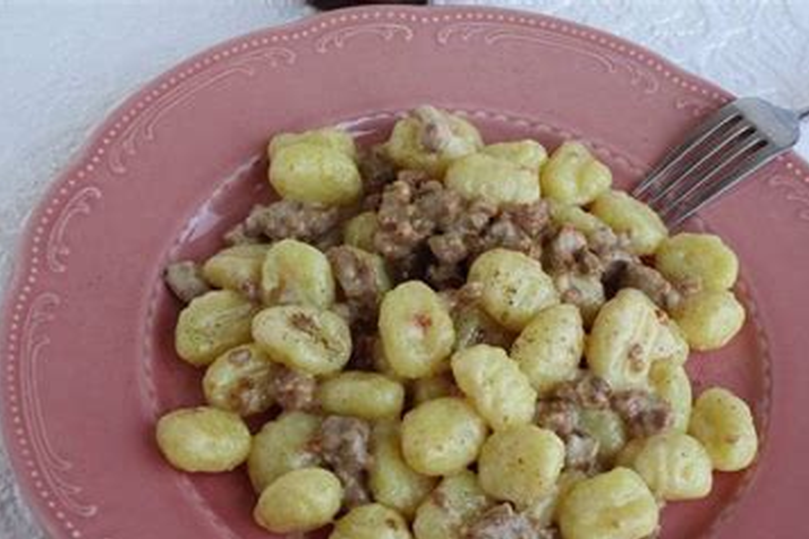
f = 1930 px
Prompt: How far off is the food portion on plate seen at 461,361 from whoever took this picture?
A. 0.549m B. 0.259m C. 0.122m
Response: A.

